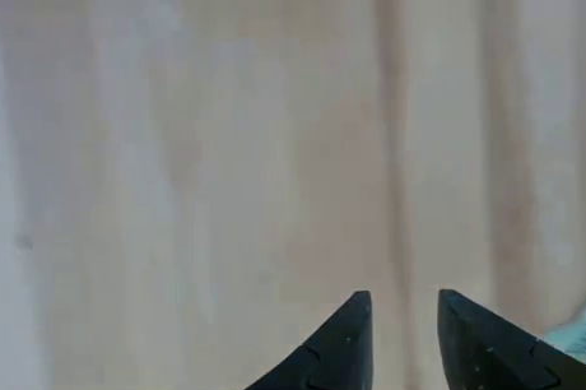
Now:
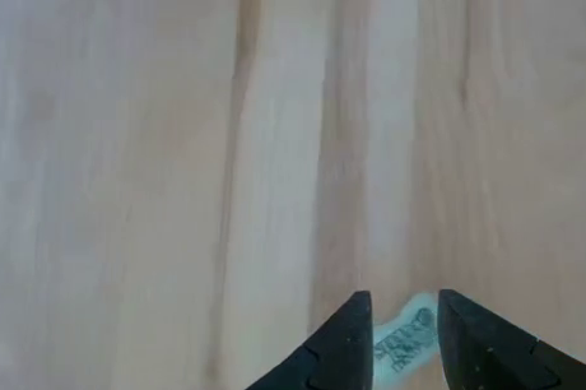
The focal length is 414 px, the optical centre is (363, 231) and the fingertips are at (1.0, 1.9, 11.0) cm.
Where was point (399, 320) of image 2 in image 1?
[582, 322]
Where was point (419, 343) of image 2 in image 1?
out of view
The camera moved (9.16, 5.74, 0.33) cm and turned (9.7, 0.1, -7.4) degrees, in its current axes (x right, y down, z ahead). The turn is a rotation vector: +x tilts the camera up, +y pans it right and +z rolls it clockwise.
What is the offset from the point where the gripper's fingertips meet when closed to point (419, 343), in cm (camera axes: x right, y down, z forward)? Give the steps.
Match in image 1: out of view, so can't triangulate
Depth by eye ≈ 18.6 cm
Right of the camera = (x − centre x) × depth / focal length = (419 − 363) × 18.6 / 414 = 2.5 cm
Down from the camera = (y − centre y) × depth / focal length = (343 − 231) × 18.6 / 414 = 5.0 cm
Offset = (right, down, depth) − fingertips = (2.5, 5.0, 18.6) − (1.0, 1.9, 11.0) = (1.5, 3.1, 7.6) cm
Between the fingers? no
